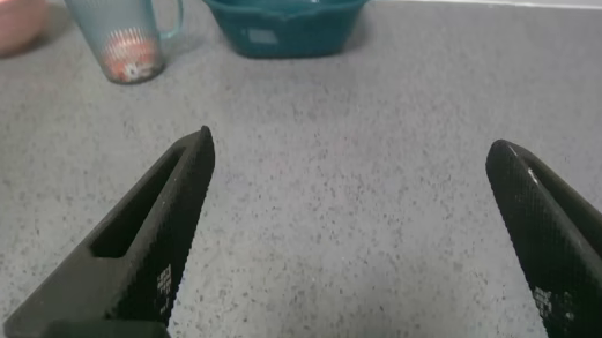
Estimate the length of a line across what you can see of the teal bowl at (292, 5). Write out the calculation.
Physical size ≈ 17.2 cm
Endpoints: (208, 5), (363, 5)
Apparent size = 363 − 208 = 155 px
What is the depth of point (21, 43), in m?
0.467
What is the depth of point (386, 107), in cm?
42.6
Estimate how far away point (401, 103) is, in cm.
43.2
